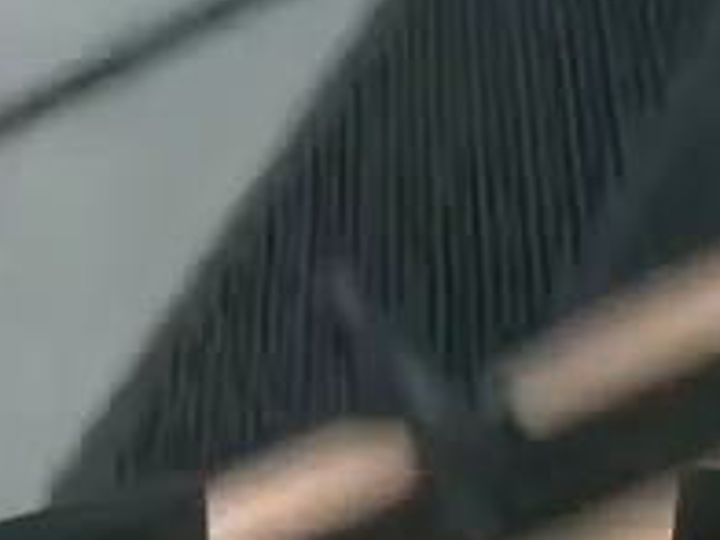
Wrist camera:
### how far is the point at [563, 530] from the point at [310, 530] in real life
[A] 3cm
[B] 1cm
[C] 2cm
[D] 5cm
[D] 5cm

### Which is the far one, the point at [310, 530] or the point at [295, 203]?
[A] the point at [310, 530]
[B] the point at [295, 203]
[B] the point at [295, 203]

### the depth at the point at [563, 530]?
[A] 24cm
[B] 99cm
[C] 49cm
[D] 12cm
[A] 24cm

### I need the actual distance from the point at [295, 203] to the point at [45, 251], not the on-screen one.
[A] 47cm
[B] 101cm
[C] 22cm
[B] 101cm

